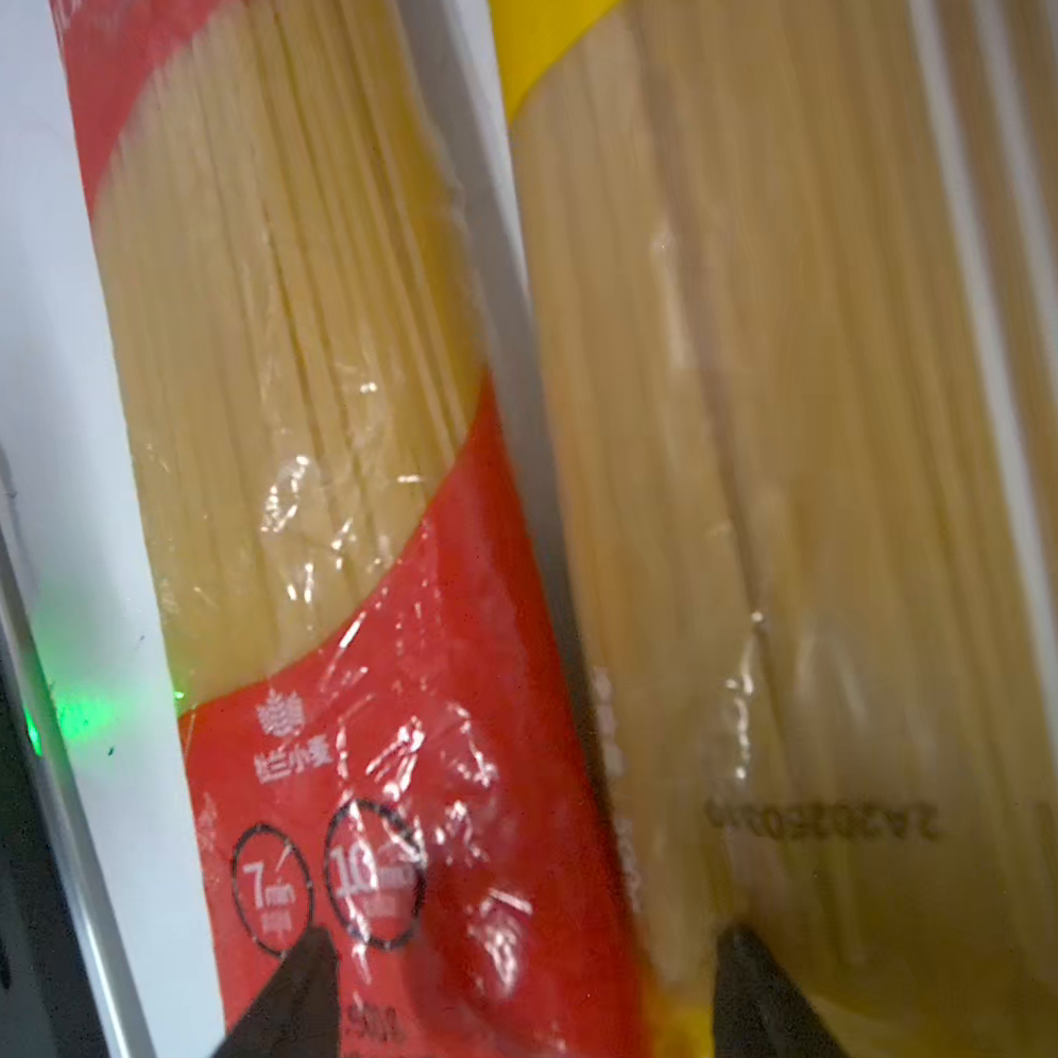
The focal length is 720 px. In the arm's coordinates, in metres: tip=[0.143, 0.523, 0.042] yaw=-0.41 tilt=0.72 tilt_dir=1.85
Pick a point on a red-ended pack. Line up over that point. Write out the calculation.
Red-ended pack: at (392, 796)
Spot straight below the gripper: (526, 956)
Error right in the image ≈ -0.020 m
Error up in the image ≈ 0.019 m
Image right, in the arm's axes = (cos(yaw), sin(yaw)) = (cos(-0.41), sin(-0.41)) = (0.917, -0.399)
Image up, in the arm's axes = (-sin(yaw), cos(yaw)) = (0.399, 0.917)
Move = error right × image right + error up × image up = -0.020 × (0.917, -0.399) + 0.019 × (0.399, 0.917) = (-0.011, 0.025) m
Goal = tip + move = (0.143, 0.523) + (-0.011, 0.025) = (0.132, 0.548) m
Length of the move = √((-0.011)² + 0.025²) = 0.027 m
Lined up already (within 0.02 m)? 0.027 ≥ 0.02, so no
